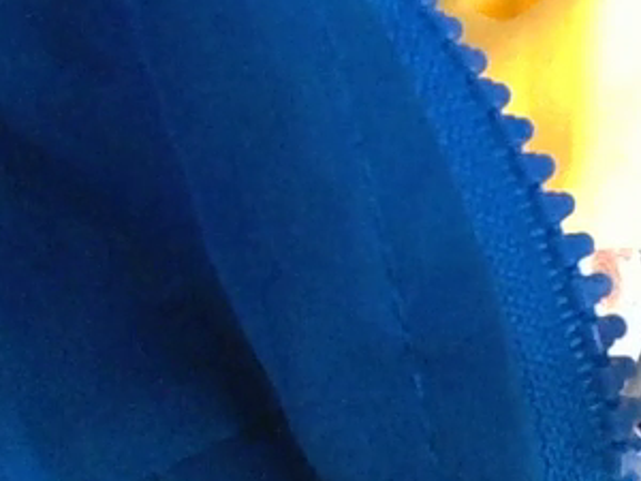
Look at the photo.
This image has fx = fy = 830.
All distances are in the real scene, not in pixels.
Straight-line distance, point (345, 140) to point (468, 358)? 2.2cm
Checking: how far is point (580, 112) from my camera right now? 10.3cm
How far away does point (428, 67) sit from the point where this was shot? 7.9cm
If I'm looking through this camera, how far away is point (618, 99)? 10.5cm
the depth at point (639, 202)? 11.6cm
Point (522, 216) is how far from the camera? 7.6cm
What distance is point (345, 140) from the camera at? 7.5cm
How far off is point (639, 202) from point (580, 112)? 2.2cm
